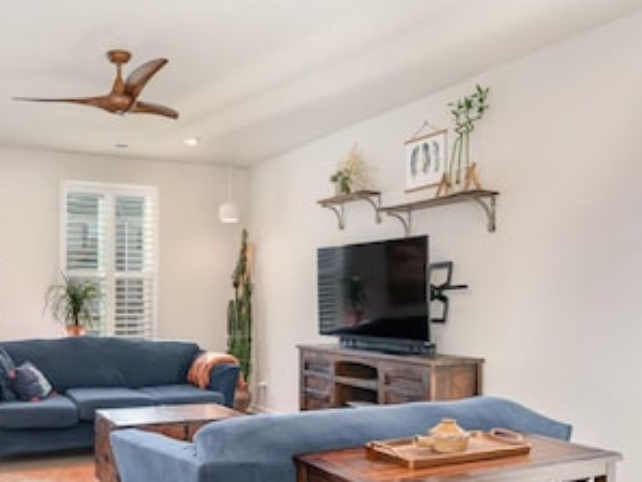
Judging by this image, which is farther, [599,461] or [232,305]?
[232,305]

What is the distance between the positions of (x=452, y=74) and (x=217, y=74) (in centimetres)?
159

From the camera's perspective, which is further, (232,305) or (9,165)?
(232,305)

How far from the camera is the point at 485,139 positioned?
471 cm

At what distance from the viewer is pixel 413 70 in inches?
180

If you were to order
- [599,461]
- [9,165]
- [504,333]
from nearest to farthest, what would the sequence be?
[599,461] < [504,333] < [9,165]

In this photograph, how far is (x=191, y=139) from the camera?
5998 millimetres

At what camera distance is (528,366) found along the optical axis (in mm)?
4302

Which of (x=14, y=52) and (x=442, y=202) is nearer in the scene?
(x=14, y=52)

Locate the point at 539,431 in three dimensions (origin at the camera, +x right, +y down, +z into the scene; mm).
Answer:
(790, 728, 2583)

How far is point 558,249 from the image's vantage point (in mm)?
4198

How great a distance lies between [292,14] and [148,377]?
11.7 feet

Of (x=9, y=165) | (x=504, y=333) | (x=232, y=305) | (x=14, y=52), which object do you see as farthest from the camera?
(x=232, y=305)

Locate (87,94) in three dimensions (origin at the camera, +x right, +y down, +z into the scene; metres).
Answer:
(-1.72, -1.09, 4.52)

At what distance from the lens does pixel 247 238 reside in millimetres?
7222

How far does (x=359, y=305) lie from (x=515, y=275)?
4.21 feet

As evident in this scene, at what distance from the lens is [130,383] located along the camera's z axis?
5568 mm

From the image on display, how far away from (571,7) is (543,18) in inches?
5.8

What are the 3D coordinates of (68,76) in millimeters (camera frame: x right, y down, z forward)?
(-1723, -1121, 4150)

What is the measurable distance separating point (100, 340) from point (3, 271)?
1248 millimetres

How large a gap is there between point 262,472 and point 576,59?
3.27m

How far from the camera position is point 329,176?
6093mm

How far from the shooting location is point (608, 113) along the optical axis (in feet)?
13.2
